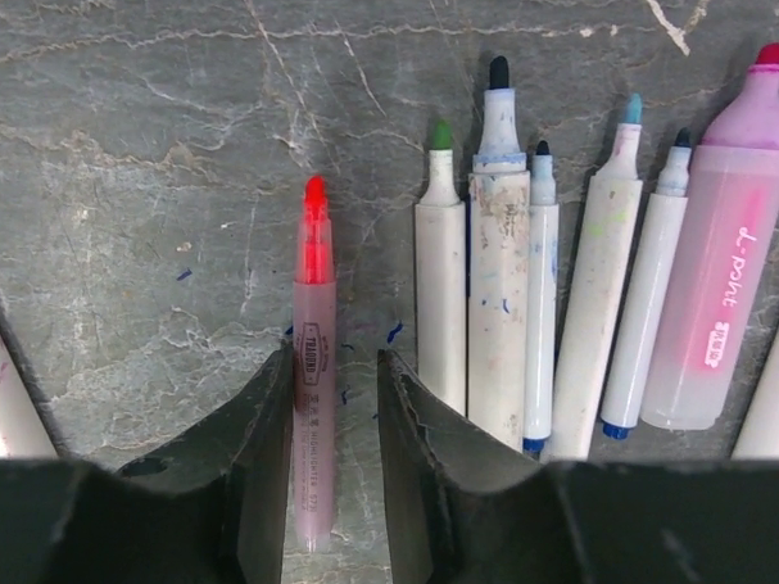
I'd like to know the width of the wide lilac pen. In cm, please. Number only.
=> 2.2
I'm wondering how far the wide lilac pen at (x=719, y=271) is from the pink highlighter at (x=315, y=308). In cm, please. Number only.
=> 10.6
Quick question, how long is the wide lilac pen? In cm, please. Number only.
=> 10.3
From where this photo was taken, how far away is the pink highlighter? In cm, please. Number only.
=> 13.9
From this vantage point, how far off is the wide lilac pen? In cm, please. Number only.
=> 14.4
